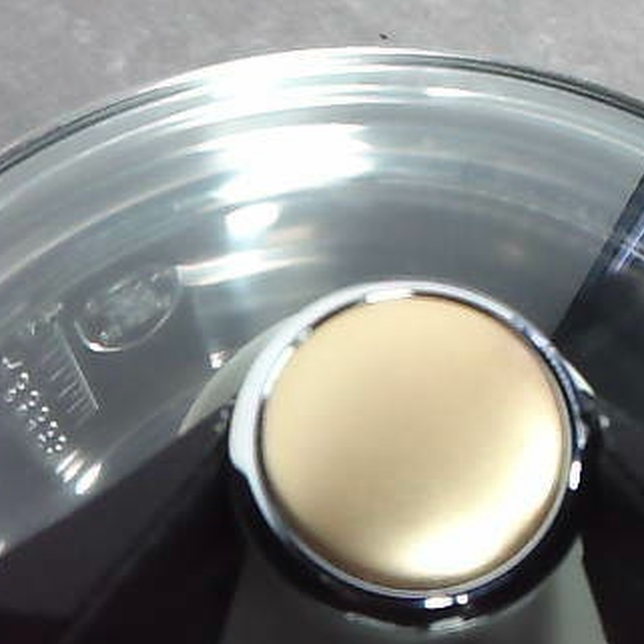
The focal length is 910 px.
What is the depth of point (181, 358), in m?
0.204
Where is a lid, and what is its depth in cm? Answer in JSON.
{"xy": [55, 324], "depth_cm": 19.5}
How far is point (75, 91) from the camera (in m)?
0.401
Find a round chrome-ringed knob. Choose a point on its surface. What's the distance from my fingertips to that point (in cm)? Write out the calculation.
Where the fingertips would meet: pixel (409, 423), depth ≈ 13.3 cm
Round chrome-ringed knob: pixel (406, 428), depth ≈ 10.5 cm
Forward = object depth - fingertip depth = 10.5 - 13.3 = -2.8 cm
Right of the fingertips ≈ 0.0 cm
Down from the fingertips ≈ -0.5 cm
Straight-line distance = √(forward² + right² + down²) = √((-2.8)² + 0.0² + (-0.5)²) = 2.8 cm
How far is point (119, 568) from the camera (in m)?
0.088
